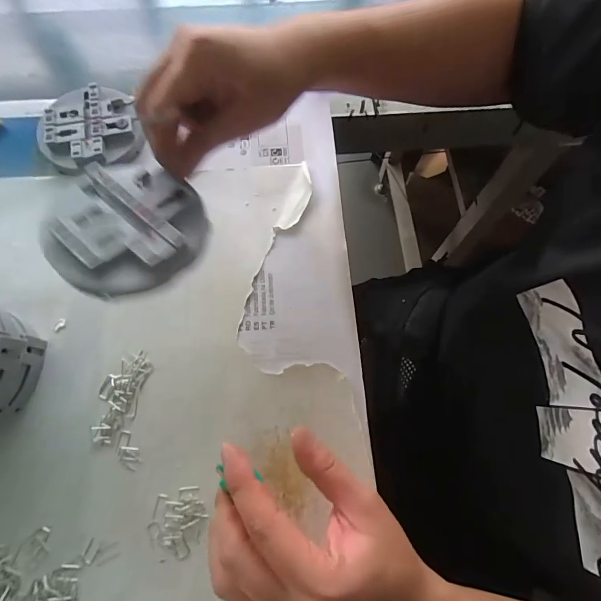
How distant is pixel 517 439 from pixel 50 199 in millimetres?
487

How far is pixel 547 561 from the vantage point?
264 millimetres

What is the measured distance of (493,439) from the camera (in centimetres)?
33.7

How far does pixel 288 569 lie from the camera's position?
0.629 ft

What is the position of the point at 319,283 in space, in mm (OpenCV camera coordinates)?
(18, -16, 344)

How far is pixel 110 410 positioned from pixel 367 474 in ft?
0.689

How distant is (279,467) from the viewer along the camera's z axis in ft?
0.961

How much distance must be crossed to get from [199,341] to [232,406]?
2.48 inches

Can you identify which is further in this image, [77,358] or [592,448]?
[77,358]

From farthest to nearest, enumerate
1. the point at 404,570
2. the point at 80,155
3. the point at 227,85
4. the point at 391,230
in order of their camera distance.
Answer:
the point at 391,230, the point at 80,155, the point at 227,85, the point at 404,570

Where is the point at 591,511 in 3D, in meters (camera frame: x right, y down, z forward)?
(0.174, 0.126, 0.223)

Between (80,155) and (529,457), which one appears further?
(80,155)

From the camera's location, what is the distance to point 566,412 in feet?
0.812

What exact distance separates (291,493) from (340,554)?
8.9cm

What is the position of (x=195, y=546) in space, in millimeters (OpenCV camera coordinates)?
(-77, 179, 272)

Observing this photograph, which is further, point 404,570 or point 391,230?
point 391,230

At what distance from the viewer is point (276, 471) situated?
291 millimetres

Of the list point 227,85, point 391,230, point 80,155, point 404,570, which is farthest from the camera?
point 391,230

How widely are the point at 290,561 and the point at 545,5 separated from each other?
0.405 metres

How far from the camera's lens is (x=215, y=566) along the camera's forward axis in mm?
213

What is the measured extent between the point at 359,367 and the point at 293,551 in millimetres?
153

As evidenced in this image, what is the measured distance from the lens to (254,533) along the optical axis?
19.7cm

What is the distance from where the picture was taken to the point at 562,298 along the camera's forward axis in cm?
24.1
